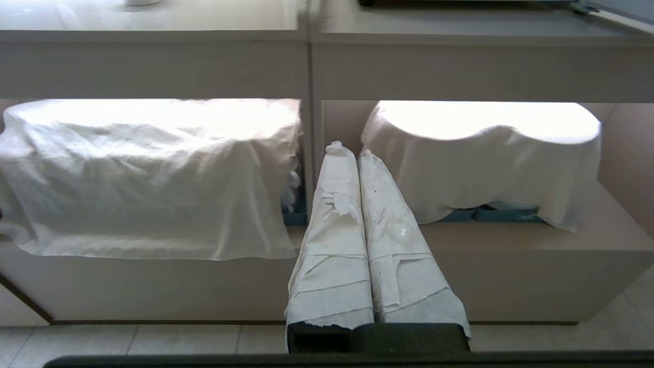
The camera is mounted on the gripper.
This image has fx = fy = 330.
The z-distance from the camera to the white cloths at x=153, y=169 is 30 in.
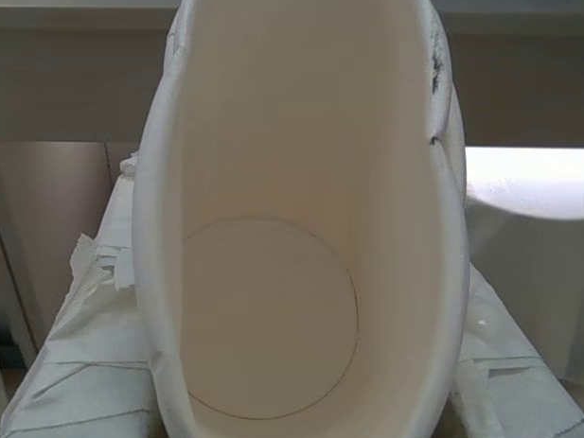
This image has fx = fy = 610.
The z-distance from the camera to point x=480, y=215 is 26 in.
